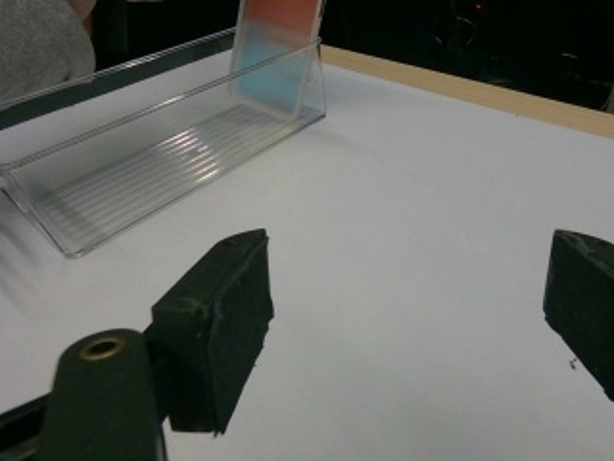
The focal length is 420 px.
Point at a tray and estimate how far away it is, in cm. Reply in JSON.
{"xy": [137, 133], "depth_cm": 39.3}
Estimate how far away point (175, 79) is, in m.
0.37
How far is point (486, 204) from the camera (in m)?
0.30
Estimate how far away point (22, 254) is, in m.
0.28
